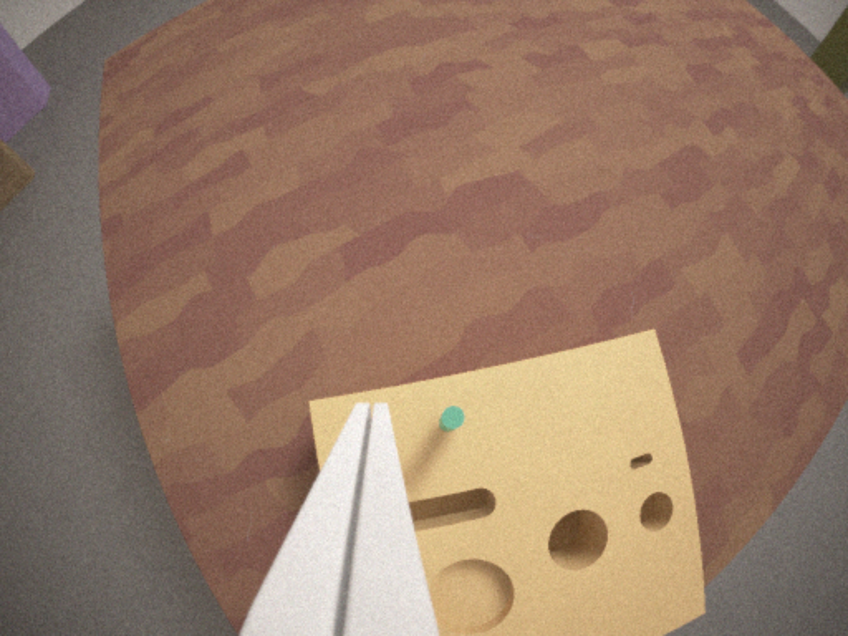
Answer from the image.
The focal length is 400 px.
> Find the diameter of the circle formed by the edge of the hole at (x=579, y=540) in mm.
34
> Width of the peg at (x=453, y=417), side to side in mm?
9
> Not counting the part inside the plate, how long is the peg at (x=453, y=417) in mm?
42
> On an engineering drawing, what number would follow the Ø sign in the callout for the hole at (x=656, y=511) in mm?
23
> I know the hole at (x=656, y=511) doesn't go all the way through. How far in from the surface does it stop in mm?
23
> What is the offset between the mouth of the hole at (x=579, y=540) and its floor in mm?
44
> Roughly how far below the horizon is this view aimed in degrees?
72
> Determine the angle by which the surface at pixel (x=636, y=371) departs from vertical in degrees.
90
